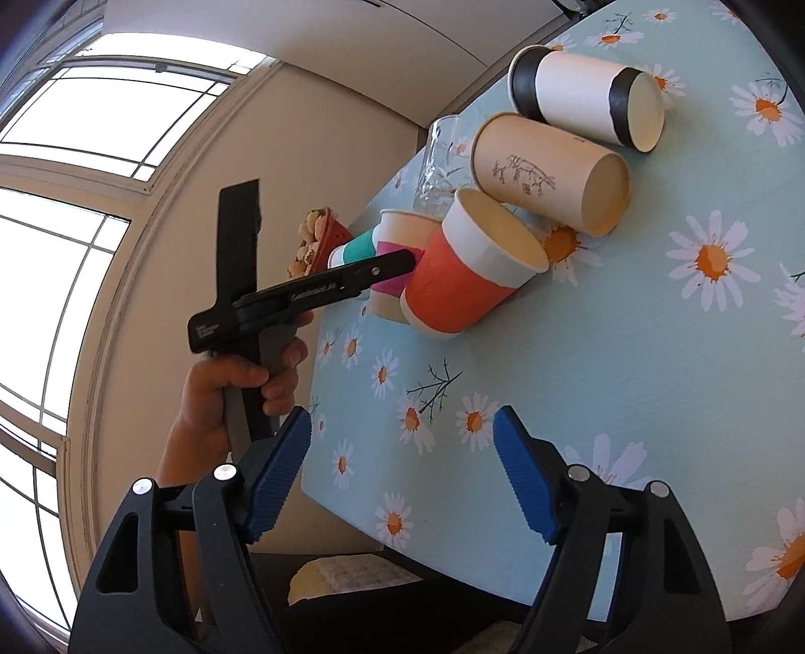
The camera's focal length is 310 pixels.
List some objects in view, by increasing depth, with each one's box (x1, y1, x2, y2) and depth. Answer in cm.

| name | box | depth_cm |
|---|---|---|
| brown paper cup | [470, 113, 629, 237] | 11.9 |
| red and white paper cup | [400, 188, 549, 339] | 15.4 |
| clear glass cup | [413, 115, 475, 218] | 20.5 |
| red and white paper cup | [367, 209, 440, 323] | 24.1 |
| red basket | [310, 207, 353, 274] | 47.3 |

